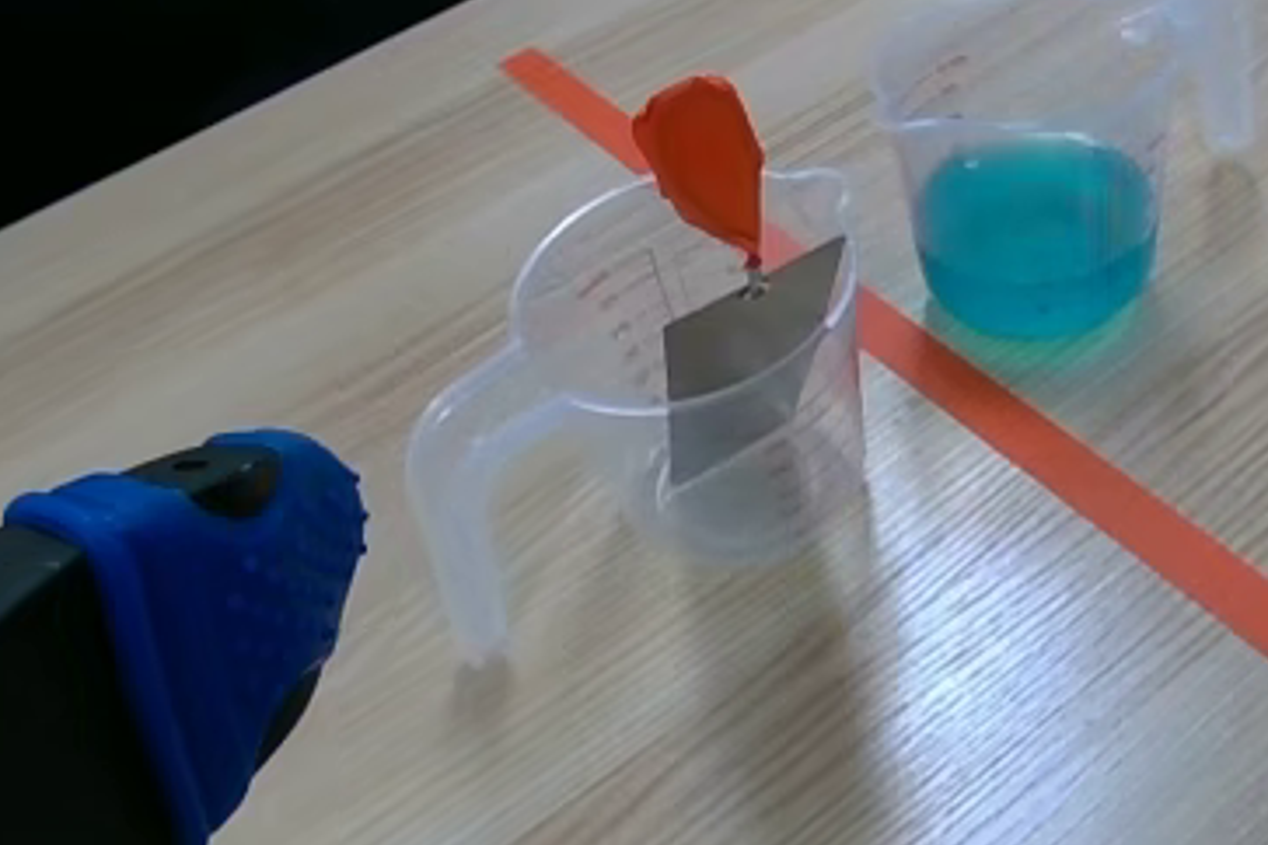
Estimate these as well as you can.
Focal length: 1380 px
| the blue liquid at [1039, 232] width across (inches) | 3 |
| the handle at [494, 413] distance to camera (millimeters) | 356 |
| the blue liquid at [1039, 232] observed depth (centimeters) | 41 |
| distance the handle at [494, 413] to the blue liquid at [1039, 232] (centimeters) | 17 |
